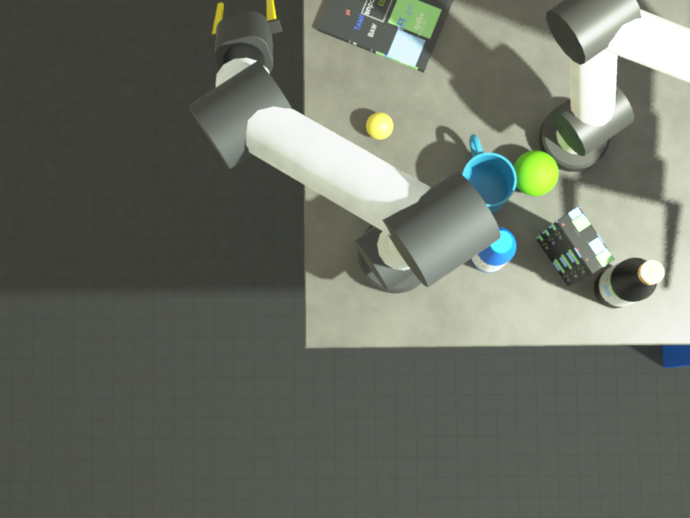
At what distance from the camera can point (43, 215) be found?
9.242 feet

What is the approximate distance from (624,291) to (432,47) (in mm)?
475

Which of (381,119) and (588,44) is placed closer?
(588,44)

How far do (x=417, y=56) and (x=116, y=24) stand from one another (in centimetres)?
119.3

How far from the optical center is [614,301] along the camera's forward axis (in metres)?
1.783

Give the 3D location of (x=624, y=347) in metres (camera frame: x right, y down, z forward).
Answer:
(0.622, 0.197, 2.788)

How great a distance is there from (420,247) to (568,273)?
1.908 feet

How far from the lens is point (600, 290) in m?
1.811

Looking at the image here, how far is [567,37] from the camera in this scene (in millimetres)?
1489

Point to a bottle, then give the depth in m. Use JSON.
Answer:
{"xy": [627, 282], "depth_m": 1.689}

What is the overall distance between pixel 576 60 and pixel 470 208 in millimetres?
340

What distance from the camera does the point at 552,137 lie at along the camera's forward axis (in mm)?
1846

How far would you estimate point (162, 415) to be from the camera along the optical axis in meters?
2.767

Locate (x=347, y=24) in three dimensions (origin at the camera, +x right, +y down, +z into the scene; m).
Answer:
(0.004, -0.353, 1.889)

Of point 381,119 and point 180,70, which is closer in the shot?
point 381,119

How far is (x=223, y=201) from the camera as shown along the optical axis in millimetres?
2822

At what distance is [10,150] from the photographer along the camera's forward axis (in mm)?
2834

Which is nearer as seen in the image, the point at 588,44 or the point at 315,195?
the point at 588,44

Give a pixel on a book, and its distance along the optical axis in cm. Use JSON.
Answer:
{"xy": [389, 27], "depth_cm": 188.9}
